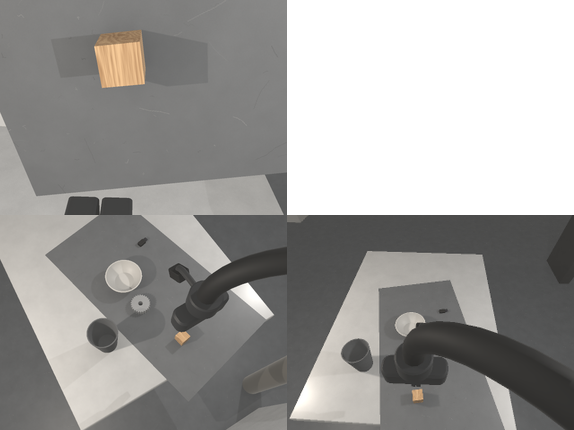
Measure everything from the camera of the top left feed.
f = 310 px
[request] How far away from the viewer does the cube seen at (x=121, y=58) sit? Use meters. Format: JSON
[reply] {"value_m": 0.209}
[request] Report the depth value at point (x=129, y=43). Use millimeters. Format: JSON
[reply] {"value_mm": 203}
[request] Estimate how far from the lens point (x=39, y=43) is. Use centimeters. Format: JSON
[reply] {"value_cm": 23.6}
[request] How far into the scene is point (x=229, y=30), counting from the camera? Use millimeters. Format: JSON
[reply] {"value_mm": 228}
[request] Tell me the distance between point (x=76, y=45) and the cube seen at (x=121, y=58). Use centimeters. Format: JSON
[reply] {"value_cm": 4.8}
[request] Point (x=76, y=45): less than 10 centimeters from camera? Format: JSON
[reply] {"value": false}
